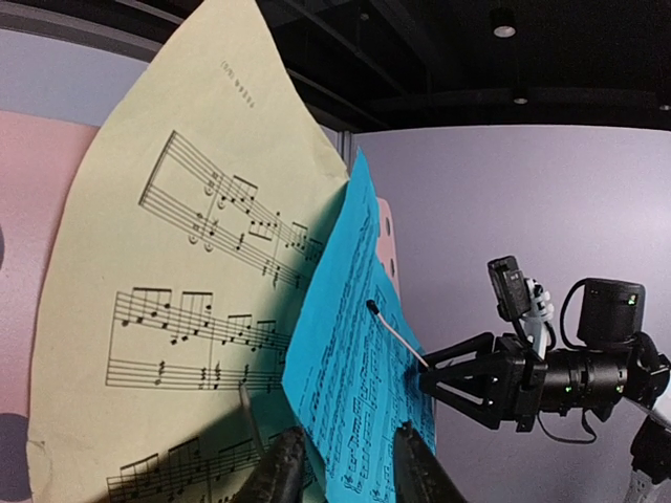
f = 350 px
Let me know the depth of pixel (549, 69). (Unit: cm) 250.7 cm
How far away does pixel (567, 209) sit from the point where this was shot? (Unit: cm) 62.8 cm
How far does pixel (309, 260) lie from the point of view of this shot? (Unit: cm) 17.3 cm
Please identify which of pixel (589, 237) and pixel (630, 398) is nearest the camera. Pixel (630, 398)
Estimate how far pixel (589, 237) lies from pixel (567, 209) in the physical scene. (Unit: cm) 7.5 cm
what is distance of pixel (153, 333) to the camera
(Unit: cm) 8.5 cm
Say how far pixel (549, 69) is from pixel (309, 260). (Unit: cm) 346.5 cm
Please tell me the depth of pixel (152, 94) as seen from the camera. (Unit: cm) 7.8 cm
